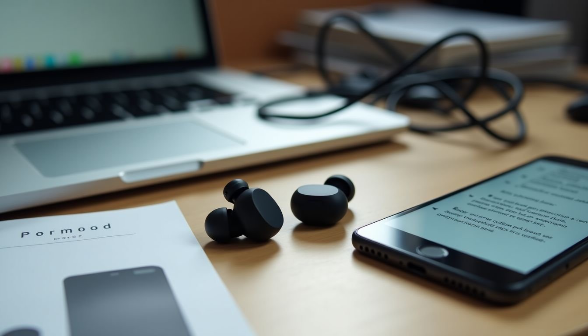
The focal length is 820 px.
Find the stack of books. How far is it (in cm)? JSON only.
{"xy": [428, 27], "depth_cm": 66.9}
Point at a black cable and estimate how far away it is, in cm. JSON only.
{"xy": [413, 79], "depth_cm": 57.3}
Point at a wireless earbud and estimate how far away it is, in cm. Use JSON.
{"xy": [244, 215], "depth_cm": 35.0}
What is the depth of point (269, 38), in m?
0.820
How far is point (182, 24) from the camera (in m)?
0.598
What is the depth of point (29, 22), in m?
0.538
